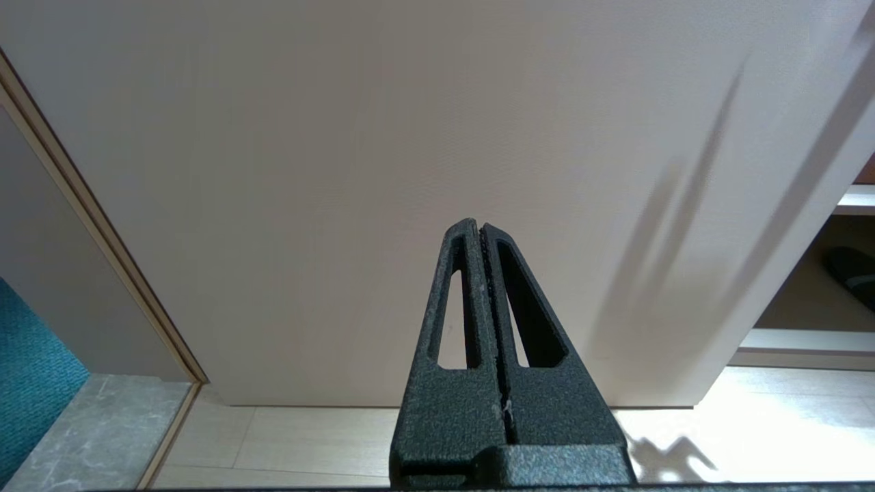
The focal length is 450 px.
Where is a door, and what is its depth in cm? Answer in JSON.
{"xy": [342, 137], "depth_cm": 51.7}
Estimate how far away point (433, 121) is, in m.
0.498
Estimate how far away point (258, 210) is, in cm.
59.4
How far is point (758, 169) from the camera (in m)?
0.515
